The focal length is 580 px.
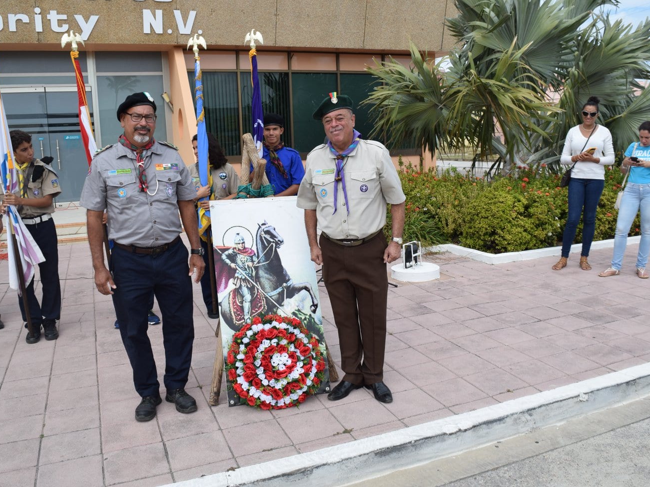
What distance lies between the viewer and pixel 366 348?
424 centimetres

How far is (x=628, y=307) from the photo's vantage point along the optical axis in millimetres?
6221

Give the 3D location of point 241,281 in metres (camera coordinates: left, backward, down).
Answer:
(0.61, -4.28, 0.28)

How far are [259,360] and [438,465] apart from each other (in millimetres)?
1379

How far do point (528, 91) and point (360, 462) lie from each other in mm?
6513

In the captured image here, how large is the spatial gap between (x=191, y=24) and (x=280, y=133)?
29.7ft

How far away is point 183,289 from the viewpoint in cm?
403

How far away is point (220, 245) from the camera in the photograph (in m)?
4.25

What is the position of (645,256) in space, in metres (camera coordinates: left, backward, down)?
(-4.09, -7.39, 0.17)

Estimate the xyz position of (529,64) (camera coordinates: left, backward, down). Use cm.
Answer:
(-350, -993, -306)

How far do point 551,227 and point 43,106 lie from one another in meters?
11.6

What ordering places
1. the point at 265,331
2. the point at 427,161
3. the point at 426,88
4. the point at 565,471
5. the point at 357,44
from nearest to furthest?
the point at 565,471
the point at 265,331
the point at 426,88
the point at 357,44
the point at 427,161

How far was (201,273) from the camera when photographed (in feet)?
13.7

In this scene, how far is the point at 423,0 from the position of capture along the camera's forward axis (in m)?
14.9

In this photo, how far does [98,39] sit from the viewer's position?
498 inches

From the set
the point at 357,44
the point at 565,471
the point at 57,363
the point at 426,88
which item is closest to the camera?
the point at 565,471

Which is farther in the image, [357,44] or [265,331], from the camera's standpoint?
[357,44]

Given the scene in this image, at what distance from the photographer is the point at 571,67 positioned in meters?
10.0

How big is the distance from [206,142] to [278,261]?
3.37ft

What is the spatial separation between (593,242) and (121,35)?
10.5m

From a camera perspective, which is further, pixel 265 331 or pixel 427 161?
pixel 427 161

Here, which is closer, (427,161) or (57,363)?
(57,363)

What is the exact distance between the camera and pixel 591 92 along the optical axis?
9884 millimetres
